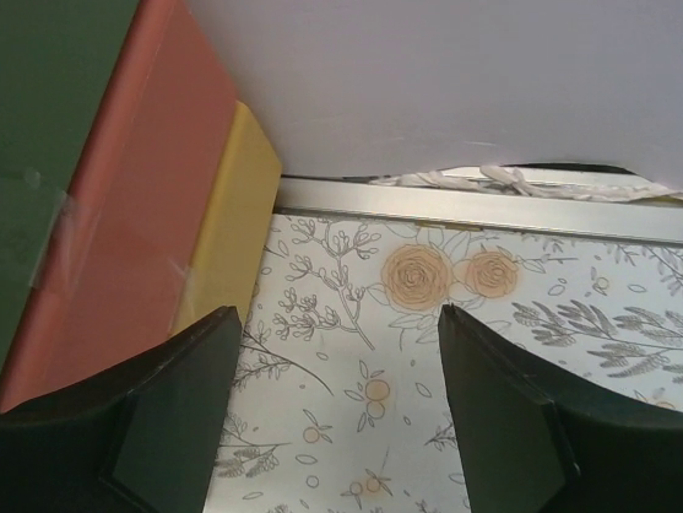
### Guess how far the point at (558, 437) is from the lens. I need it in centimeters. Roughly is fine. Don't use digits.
seven centimetres

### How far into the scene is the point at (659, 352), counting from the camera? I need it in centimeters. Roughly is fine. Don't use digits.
twenty-four centimetres

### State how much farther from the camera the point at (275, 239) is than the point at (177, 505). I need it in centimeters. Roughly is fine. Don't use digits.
twenty centimetres

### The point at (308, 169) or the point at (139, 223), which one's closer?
the point at (139, 223)

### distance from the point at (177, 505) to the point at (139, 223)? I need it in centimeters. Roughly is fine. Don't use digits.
ten centimetres

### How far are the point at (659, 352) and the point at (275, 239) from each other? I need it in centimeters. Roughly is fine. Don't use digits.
twenty-one centimetres

